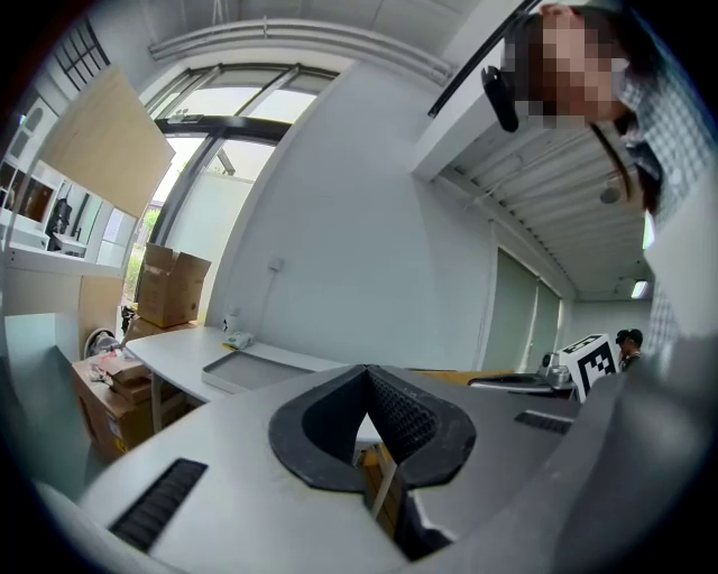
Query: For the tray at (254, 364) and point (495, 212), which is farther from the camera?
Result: point (495, 212)
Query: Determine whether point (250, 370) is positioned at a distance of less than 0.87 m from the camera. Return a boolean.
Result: true
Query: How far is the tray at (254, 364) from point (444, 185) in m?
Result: 2.012 m
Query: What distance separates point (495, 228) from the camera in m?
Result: 1.666 m
